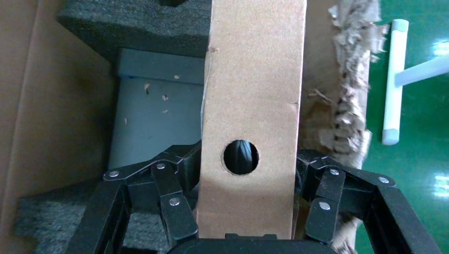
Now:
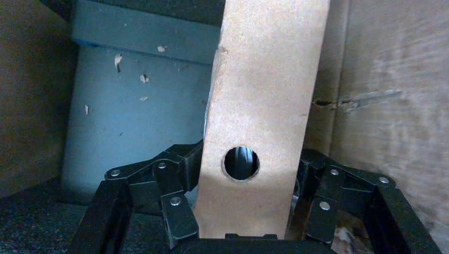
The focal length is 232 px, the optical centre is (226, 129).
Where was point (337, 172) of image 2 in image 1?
on the gripper
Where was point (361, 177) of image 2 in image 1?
on the gripper
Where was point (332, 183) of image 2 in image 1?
on the gripper
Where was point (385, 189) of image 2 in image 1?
on the gripper
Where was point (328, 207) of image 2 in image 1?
on the gripper
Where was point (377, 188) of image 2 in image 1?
on the gripper
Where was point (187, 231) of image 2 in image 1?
on the gripper
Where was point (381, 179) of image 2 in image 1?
on the gripper
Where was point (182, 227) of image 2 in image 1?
on the gripper
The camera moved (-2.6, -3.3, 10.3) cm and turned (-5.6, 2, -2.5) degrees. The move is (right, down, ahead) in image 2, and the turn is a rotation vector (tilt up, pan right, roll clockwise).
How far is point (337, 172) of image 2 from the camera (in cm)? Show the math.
Same point in image 1: it moves with the camera, so can't triangulate
Depth ≈ 10.9 cm
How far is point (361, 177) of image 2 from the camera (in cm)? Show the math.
Same point in image 1: it moves with the camera, so can't triangulate
Depth ≈ 10.6 cm
